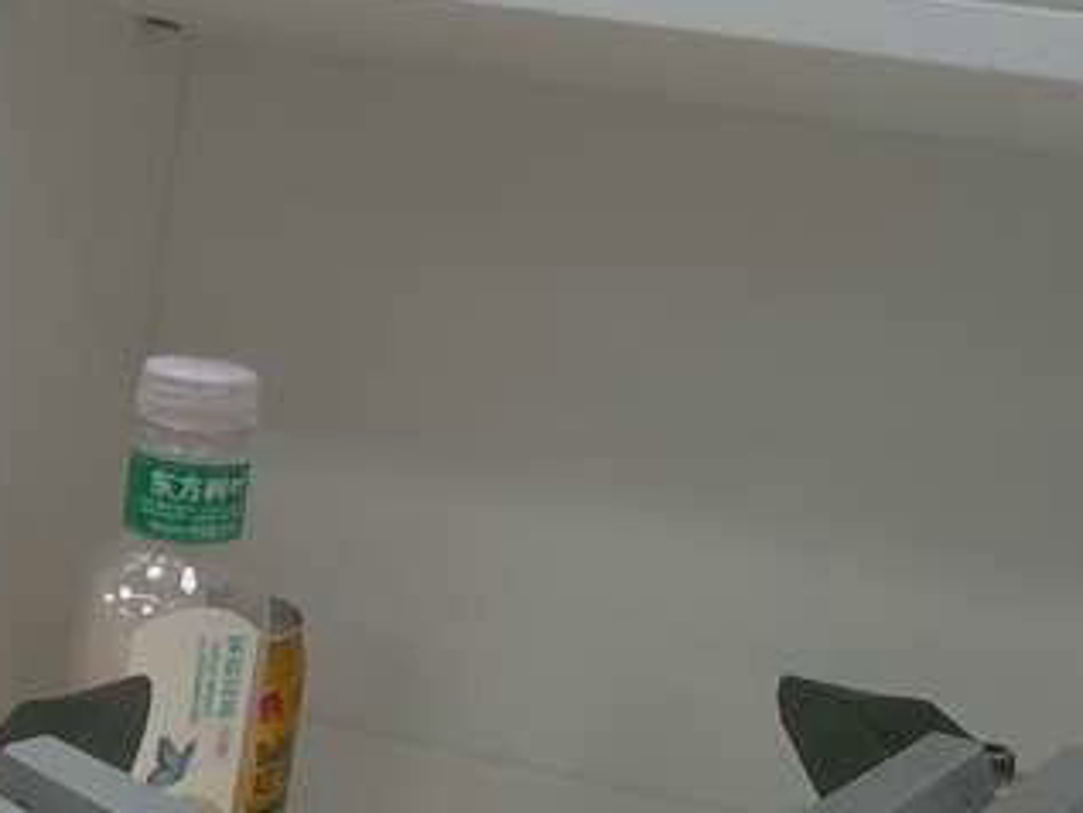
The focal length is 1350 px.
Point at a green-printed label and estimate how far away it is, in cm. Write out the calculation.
Location: (193, 503)
Opposite edges: (129, 493), (244, 508)
Size in pixels = √((244 − 129)² + (508 − 493)²) = 116 px
Real size ≈ 3.8 cm
Depth = focal length × real size ÷ size in pixels = 1350 × 3.8 ÷ 116 = 44.2 cm
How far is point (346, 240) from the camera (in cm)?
64.7
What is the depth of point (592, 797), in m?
0.64
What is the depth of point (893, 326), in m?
0.60
